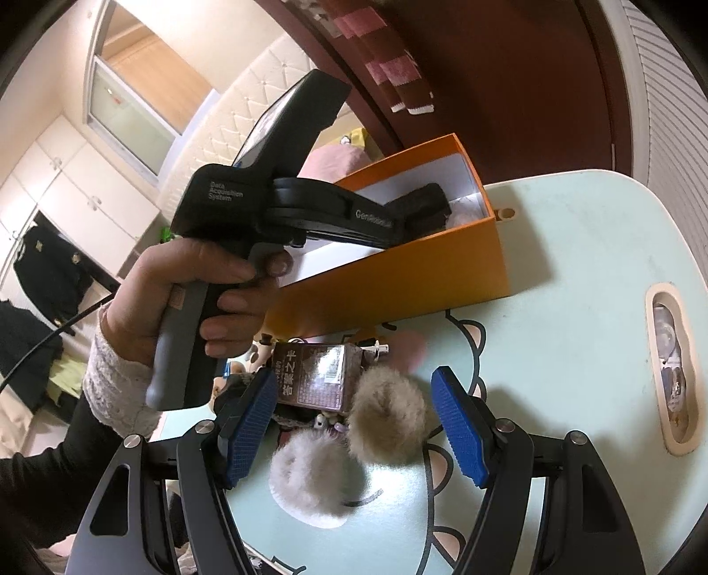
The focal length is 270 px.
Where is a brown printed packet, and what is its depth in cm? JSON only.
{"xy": [314, 376], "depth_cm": 16.4}
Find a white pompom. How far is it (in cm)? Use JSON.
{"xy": [310, 478], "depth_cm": 12.6}
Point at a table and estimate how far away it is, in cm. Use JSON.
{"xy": [575, 266], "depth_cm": 14.0}
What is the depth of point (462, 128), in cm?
61.5
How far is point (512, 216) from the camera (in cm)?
19.5
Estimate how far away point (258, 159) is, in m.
0.107
